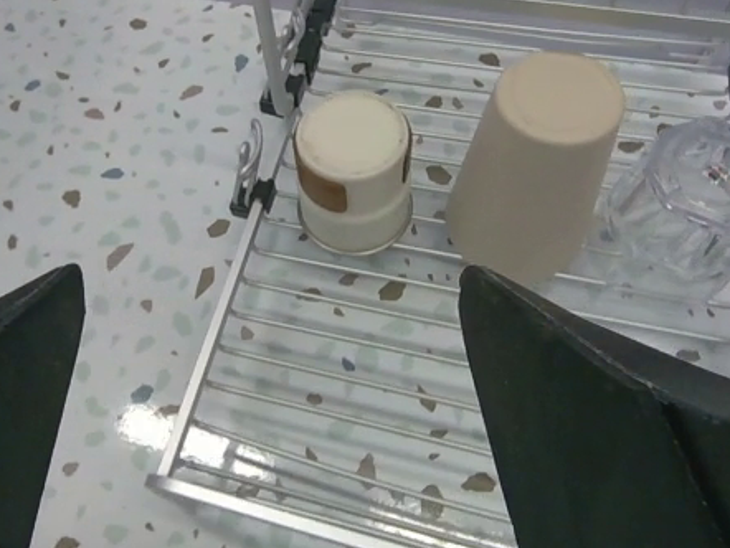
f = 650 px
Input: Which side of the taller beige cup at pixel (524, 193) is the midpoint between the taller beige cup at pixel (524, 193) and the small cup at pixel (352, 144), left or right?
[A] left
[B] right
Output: [A]
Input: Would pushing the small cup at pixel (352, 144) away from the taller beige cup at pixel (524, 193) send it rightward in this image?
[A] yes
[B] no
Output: [B]
